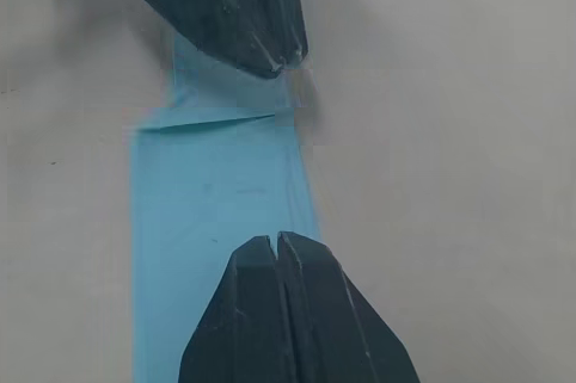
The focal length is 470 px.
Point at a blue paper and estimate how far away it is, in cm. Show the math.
Pixel: (216, 172)
Opposite edges: (133, 234), (317, 232)
Size in the image = √((317 − 133)² + (234 − 232)²) = 184 px
True size ≈ 4.5 cm
Depth = focal length × true size / size in the image = 470 × 4.5 / 184 = 11.5 cm
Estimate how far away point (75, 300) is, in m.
0.109
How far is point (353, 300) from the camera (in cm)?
7.1
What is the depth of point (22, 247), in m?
0.116
